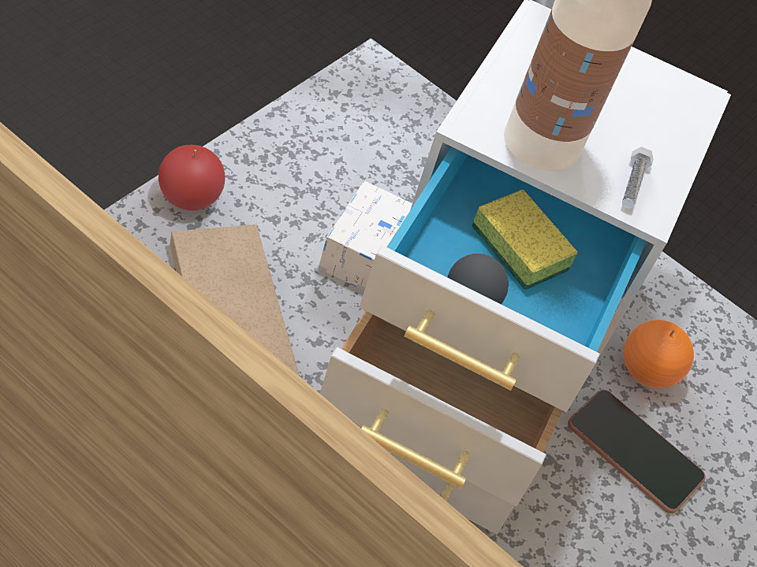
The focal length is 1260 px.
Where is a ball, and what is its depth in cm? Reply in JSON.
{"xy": [481, 276], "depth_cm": 112.9}
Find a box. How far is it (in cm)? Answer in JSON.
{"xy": [362, 234], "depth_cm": 139.0}
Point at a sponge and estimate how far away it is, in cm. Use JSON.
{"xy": [523, 239], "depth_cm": 120.1}
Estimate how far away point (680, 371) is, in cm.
136.9
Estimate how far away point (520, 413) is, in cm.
122.6
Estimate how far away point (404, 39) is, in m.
3.081
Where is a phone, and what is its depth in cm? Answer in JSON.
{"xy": [637, 450], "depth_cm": 134.6}
